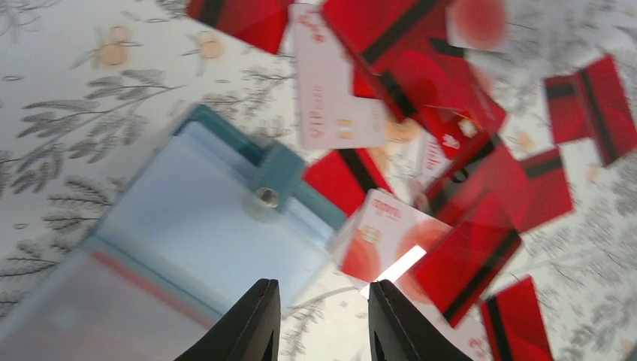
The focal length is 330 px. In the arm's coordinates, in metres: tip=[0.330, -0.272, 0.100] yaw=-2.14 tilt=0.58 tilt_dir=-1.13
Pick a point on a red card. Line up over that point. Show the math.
Red card: pixel (511, 315)
Going straight down, the gripper lands at: (273, 250)
Gap right in the picture ≈ 0.172 m
Gap up in the picture ≈ -0.060 m
Picture right, in the arm's axes = (cos(yaw), sin(yaw)) = (cos(-2.14), sin(-2.14)) = (-0.539, -0.842)
Picture up, in the arm's axes = (-sin(yaw), cos(yaw)) = (0.842, -0.539)
Move = gap right · picture right + gap up · picture up = 0.172 · (-0.539, -0.842) + (-0.060) · (0.842, -0.539) = (-0.143, -0.112) m
New position = tip + move = (0.330, -0.272) + (-0.143, -0.112) = (0.187, -0.384) m
Length of the move = √((-0.143)² + (-0.112)²) = 0.182 m
Already lined up (within 0.02 m)? 0.182 ≥ 0.02, so no
